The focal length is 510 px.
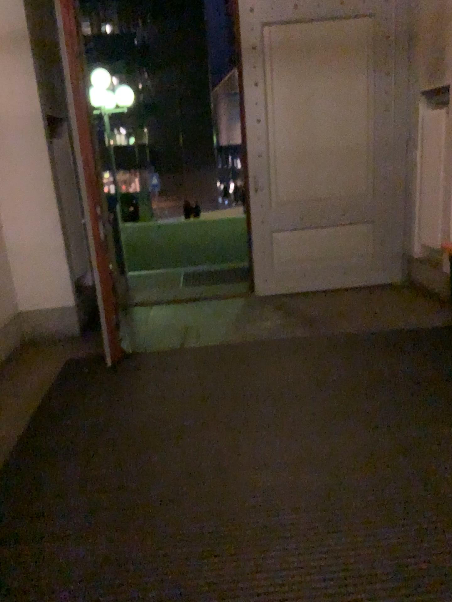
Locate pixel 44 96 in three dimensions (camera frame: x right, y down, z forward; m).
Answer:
(-1.41, -1.55, 3.94)

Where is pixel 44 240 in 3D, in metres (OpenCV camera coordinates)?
(-1.47, -0.44, 4.12)

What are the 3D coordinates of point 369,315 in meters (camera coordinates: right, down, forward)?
(1.26, 0.18, 4.42)

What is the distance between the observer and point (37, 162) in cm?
398

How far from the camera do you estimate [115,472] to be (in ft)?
8.20

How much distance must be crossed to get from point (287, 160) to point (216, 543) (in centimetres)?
363

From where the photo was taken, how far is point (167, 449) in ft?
8.74

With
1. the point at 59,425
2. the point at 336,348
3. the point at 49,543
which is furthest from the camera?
the point at 336,348

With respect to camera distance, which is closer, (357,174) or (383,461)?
(383,461)

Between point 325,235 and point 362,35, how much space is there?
181 centimetres

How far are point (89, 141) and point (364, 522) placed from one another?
2.72m

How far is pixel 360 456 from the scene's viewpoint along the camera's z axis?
8.15 feet

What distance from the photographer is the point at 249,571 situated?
185cm

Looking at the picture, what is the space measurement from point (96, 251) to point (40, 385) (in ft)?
3.37

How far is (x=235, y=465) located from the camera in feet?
8.14

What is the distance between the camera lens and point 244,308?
16.0 feet

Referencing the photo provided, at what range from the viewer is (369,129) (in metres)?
4.72

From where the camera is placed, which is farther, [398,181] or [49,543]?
[398,181]

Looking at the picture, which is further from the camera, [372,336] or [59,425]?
[372,336]

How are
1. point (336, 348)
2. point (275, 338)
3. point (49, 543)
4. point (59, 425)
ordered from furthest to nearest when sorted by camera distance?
point (275, 338) → point (336, 348) → point (59, 425) → point (49, 543)

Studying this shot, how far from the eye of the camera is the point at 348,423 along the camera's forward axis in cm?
278

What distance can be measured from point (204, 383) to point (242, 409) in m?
0.45

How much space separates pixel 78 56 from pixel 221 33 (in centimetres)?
191
